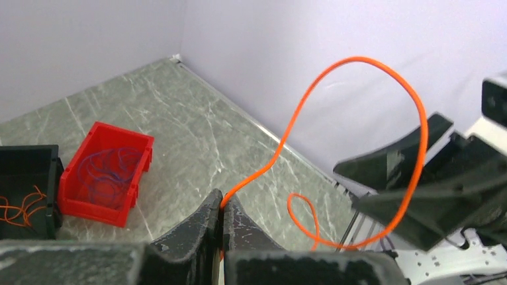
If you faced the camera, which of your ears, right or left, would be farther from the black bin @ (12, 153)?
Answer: left
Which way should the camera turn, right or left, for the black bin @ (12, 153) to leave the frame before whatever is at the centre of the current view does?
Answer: right
